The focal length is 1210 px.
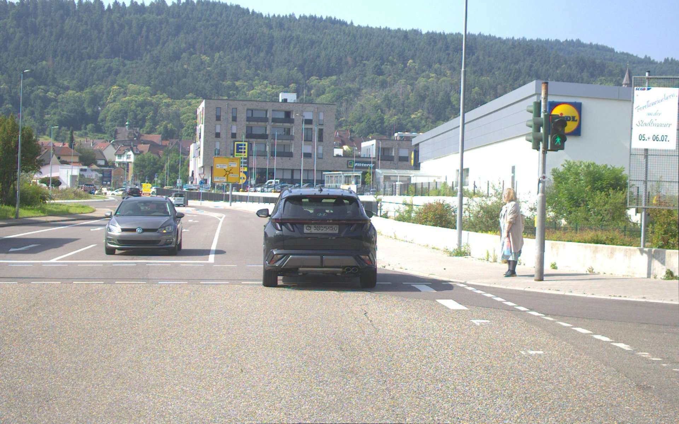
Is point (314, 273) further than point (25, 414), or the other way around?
point (314, 273)

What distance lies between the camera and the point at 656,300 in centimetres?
1793

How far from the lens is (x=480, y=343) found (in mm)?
12679

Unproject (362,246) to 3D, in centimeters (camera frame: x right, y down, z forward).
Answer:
(39, 59, 1875)

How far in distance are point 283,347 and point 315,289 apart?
296 inches

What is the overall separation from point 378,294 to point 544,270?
6.47 m

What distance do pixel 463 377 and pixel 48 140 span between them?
66657 millimetres

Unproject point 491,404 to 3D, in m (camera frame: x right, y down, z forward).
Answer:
(1.15, 1.47, 9.10)

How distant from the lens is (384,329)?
45.5 ft

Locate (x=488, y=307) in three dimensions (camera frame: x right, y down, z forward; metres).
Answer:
(2.12, 1.40, 16.97)

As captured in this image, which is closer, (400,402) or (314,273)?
(400,402)

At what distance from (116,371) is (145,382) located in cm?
65

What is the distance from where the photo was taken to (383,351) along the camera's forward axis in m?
12.0

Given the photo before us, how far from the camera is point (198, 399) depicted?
9.06m

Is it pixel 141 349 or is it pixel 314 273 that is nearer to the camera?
pixel 141 349

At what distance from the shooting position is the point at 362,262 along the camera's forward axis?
1889 centimetres

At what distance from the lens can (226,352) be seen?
1174 cm

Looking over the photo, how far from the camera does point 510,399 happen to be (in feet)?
30.5

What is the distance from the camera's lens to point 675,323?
1488 centimetres

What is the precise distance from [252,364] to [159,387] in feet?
5.03

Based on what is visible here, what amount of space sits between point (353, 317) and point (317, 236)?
3607 mm

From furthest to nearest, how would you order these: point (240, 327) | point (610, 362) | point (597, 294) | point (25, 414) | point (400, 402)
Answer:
point (597, 294), point (240, 327), point (610, 362), point (400, 402), point (25, 414)

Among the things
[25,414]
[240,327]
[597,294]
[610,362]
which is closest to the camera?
[25,414]
